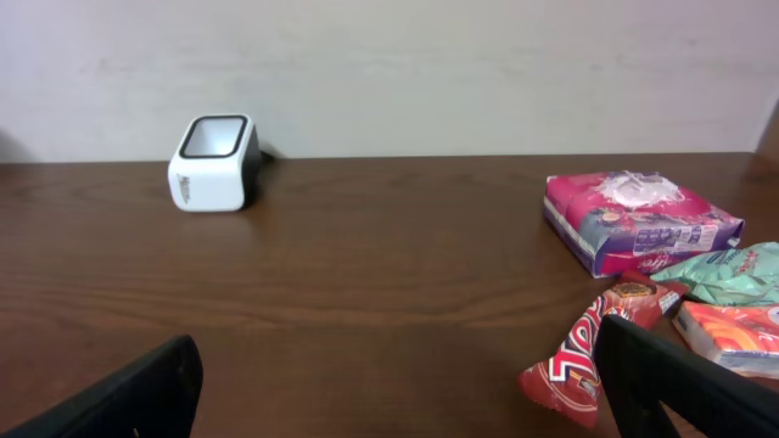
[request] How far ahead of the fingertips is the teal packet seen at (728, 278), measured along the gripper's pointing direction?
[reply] I'd say 0.186 m.
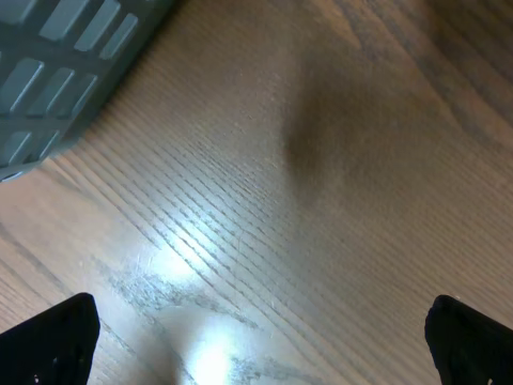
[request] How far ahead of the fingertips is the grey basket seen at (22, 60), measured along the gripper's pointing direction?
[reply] I'd say 0.063 m.
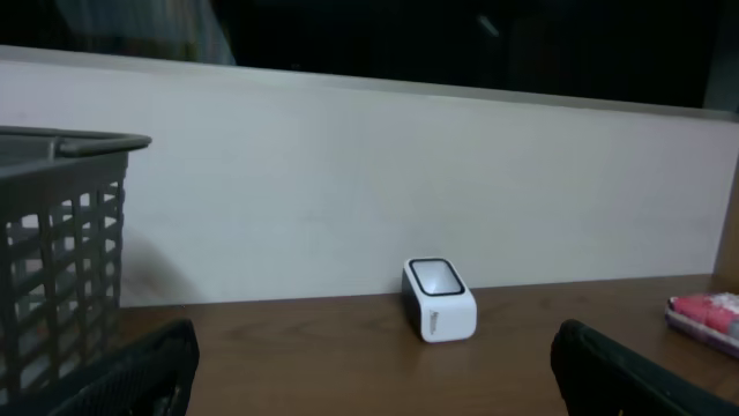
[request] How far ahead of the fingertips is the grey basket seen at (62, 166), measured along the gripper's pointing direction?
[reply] I'd say 0.140 m.
